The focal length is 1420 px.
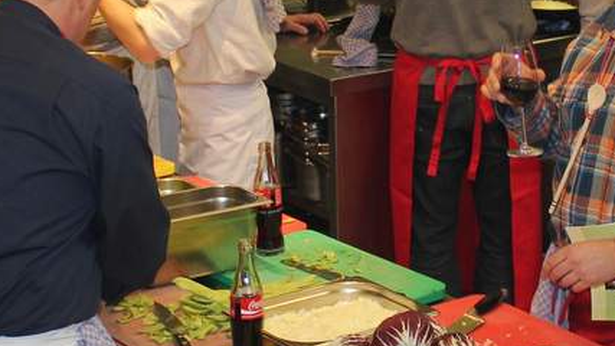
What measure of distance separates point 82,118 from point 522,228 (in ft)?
8.30

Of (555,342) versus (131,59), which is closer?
(555,342)

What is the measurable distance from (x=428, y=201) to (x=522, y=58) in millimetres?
1767

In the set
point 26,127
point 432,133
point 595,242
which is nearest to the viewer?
point 26,127

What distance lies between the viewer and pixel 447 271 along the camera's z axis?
4830 millimetres

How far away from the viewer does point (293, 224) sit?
362cm

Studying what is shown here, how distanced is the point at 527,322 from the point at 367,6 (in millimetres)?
2242

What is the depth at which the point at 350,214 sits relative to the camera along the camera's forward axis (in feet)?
16.6

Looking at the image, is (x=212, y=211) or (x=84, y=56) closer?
(x=84, y=56)

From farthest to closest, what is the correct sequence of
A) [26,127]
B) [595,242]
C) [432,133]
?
[432,133] → [595,242] → [26,127]

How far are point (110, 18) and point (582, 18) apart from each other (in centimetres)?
169

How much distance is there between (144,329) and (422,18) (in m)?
1.98

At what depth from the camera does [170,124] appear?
5317 mm

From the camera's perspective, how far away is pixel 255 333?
2632 mm

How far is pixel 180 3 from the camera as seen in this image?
12.6ft

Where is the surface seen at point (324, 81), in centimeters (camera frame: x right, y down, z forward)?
(6, -31, 485)

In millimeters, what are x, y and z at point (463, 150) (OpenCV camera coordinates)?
(510, -73, 4688)

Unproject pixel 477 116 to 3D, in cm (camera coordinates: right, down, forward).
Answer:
(55, -18, 459)

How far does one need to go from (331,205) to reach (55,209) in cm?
267

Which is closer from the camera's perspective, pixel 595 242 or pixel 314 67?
pixel 595 242

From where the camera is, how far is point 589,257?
2889 mm

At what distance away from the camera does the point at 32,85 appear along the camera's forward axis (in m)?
2.37

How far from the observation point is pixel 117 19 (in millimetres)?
3852
